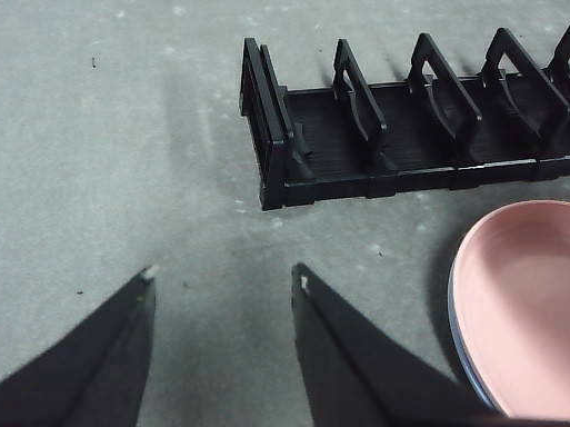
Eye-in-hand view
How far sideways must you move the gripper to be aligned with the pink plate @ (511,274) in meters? right 0.203 metres
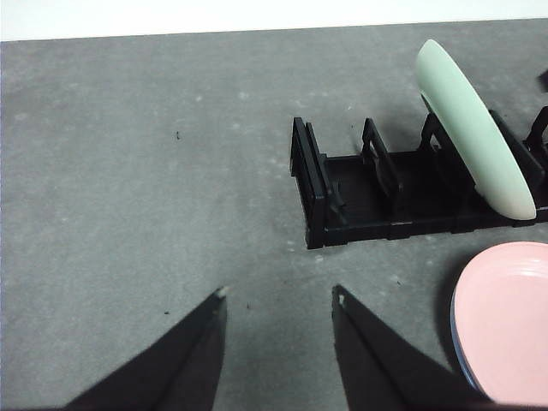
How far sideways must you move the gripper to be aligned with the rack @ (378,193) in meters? right 0.109 metres
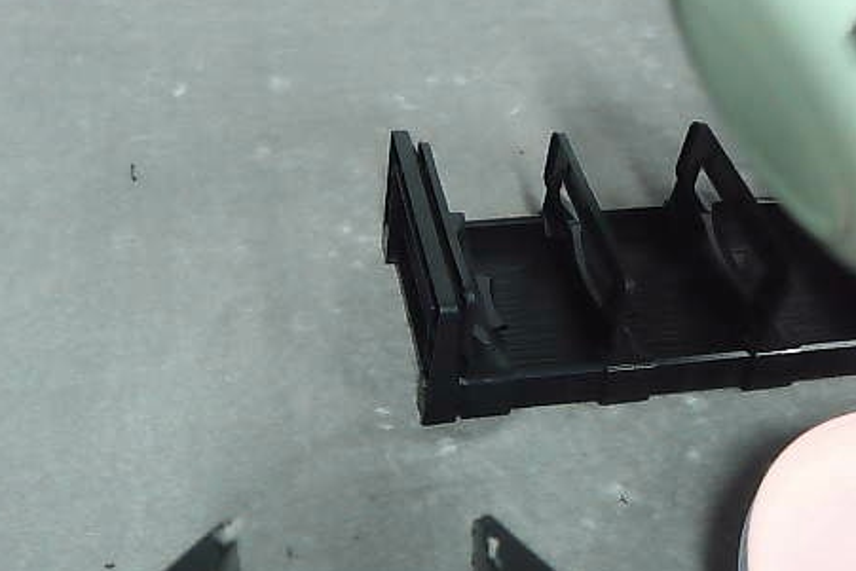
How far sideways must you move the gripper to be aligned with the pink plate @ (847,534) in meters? right 0.202 metres
